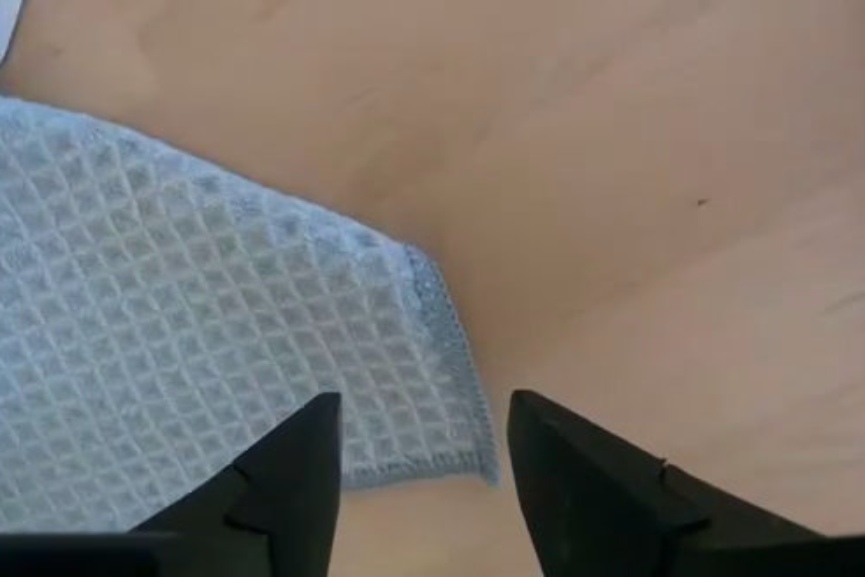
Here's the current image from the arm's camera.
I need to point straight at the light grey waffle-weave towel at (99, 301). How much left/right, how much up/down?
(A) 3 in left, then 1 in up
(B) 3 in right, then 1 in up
A
